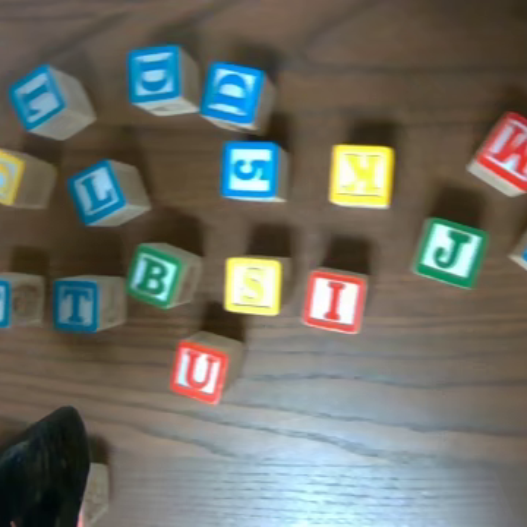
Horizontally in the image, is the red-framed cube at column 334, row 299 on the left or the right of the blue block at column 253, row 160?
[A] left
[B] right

B

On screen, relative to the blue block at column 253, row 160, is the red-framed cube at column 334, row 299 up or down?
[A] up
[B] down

B

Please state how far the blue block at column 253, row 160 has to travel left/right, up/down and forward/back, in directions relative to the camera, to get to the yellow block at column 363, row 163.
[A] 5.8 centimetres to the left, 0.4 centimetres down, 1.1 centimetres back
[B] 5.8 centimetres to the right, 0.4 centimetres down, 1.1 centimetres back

B

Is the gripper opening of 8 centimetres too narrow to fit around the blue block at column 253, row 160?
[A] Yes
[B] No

B

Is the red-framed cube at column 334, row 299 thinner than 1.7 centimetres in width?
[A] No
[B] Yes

A

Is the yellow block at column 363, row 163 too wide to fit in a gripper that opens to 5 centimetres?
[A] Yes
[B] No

B

